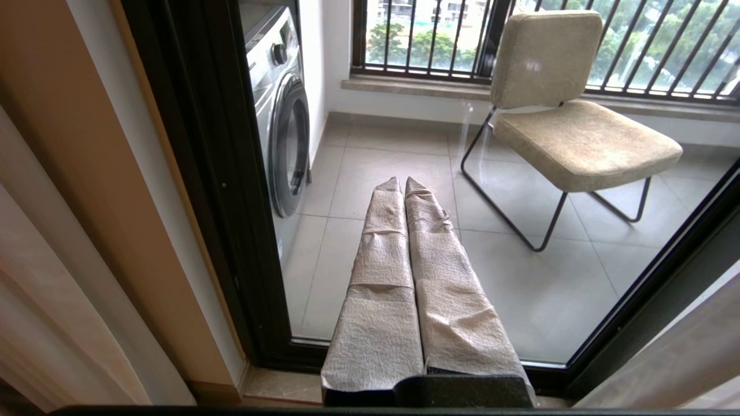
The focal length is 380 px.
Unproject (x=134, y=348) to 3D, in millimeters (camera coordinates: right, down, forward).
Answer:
(-502, 271, 790)

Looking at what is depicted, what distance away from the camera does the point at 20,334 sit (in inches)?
23.50

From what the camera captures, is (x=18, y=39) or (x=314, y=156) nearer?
(x=18, y=39)

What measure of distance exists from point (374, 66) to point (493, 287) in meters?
1.46

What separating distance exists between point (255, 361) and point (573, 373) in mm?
941

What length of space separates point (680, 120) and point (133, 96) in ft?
8.72

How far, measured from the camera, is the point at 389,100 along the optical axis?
2207 millimetres

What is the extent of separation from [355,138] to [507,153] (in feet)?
2.76

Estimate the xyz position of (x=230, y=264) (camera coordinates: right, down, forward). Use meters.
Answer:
(-0.327, 0.105, 0.869)

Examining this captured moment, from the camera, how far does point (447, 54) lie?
85.10 inches

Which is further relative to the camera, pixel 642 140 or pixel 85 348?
pixel 642 140

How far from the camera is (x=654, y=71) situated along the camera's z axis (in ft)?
6.82

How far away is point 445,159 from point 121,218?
66.79 inches

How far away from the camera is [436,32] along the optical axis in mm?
2083

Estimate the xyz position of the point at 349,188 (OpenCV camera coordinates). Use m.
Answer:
(-0.115, -0.150, 1.855)

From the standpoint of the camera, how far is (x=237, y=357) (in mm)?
1063

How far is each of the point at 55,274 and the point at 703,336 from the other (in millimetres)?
1034

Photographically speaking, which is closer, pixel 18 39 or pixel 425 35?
pixel 18 39

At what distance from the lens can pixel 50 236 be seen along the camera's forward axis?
56.6cm

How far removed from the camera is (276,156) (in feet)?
3.60

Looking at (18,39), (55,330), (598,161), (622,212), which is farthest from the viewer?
(622,212)

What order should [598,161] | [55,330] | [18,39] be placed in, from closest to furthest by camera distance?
[18,39]
[55,330]
[598,161]

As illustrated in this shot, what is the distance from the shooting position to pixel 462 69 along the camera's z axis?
7.275ft
